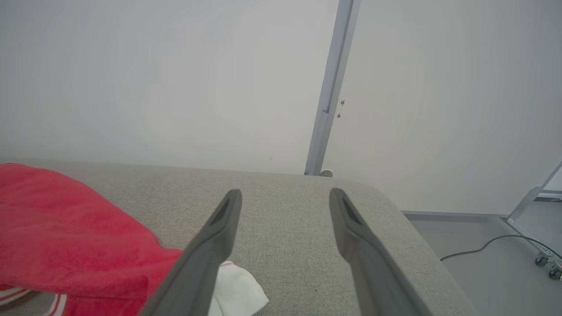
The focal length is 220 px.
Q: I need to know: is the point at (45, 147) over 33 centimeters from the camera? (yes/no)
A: yes
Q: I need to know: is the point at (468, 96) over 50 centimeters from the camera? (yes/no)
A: yes
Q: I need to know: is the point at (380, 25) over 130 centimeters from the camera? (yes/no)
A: no
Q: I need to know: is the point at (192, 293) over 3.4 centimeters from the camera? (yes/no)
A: yes
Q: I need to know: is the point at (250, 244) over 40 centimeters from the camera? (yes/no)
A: no
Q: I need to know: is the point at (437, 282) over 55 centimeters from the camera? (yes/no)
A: no
